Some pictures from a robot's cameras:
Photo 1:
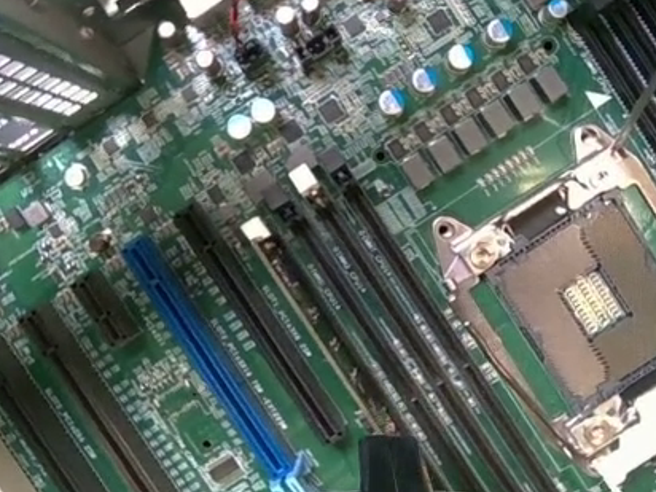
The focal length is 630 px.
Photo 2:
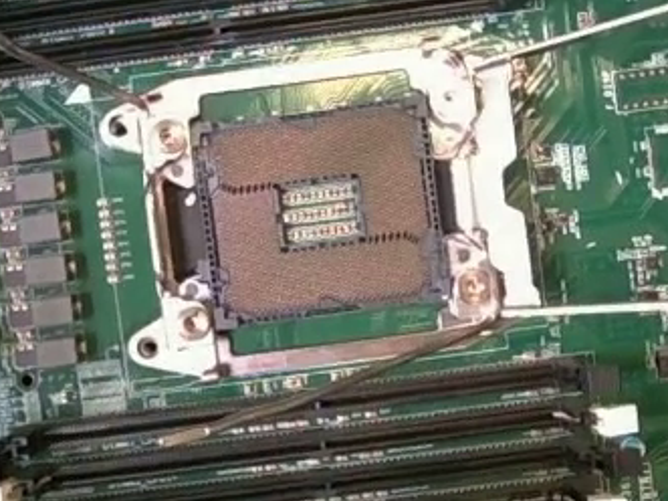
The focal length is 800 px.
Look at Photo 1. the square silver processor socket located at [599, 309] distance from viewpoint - 21 centimeters
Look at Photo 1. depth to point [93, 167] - 21 centimeters
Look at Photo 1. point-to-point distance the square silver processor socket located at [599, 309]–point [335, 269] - 9 centimeters
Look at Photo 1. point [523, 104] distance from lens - 20 centimeters
